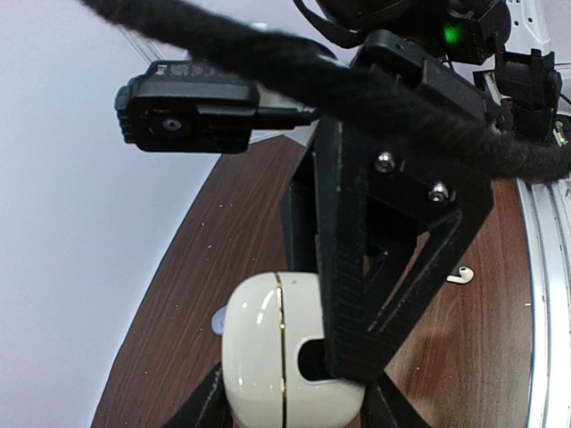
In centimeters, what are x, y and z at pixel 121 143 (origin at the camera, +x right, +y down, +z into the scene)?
(-41.0, -19.1, 62.3)

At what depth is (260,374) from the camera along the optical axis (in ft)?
0.242

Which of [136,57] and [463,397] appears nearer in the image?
[463,397]

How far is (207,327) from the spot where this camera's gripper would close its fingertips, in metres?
0.410

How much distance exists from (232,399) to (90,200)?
652mm

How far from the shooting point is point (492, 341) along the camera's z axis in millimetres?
242

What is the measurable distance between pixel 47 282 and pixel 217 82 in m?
0.614

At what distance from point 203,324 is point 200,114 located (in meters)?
0.437

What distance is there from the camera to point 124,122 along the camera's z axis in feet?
0.319

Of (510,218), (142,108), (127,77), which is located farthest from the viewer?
(127,77)

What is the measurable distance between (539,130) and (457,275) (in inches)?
9.57

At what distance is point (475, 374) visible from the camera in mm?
234

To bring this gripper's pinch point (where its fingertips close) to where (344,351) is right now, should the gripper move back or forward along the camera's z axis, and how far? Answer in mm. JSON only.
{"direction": "back", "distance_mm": 17}

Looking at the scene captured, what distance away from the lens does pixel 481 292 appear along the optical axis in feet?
0.916

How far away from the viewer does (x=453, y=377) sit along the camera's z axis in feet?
0.799

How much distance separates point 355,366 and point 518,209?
0.355m

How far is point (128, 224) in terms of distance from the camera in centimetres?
62.8

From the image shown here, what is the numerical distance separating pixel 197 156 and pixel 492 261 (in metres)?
0.761

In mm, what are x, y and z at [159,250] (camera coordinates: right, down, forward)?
(-331, 67, 691)

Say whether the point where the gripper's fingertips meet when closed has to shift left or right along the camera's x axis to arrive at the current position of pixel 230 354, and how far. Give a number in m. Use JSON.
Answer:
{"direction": "left", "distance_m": 0.018}

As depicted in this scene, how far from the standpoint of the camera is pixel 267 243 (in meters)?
0.507

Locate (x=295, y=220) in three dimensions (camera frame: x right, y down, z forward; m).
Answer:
(0.001, -0.001, 0.123)

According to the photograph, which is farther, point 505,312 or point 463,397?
point 505,312

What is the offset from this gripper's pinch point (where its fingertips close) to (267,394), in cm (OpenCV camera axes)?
(-0.8, -0.7, -2.1)

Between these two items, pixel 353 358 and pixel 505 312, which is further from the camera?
pixel 505 312

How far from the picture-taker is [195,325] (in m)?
0.475

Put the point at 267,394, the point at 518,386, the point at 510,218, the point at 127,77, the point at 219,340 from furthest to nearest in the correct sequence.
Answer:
1. the point at 127,77
2. the point at 219,340
3. the point at 510,218
4. the point at 518,386
5. the point at 267,394
